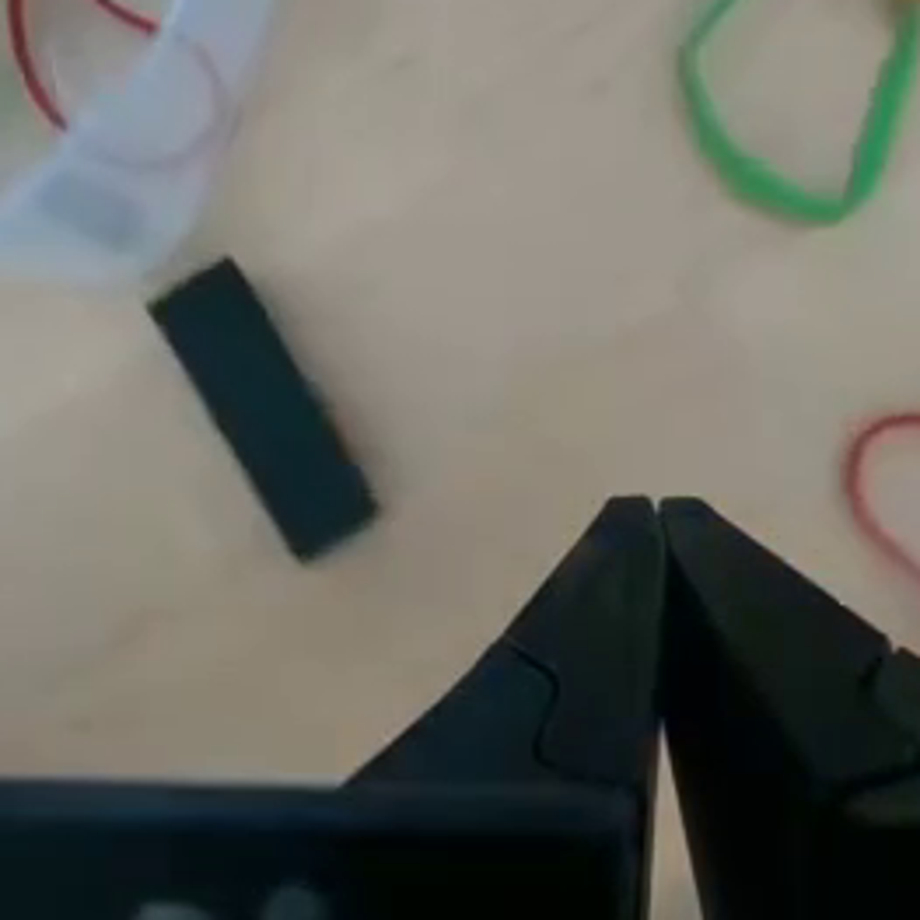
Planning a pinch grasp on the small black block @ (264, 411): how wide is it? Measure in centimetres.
1.8 cm
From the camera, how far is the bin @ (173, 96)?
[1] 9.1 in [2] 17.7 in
[1] 9.1 in
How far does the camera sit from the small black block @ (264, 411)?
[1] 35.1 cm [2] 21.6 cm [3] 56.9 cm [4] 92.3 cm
[2] 21.6 cm
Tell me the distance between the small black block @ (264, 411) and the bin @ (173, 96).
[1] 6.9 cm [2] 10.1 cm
[1] 6.9 cm
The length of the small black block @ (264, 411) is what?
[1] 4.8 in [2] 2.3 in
[2] 2.3 in
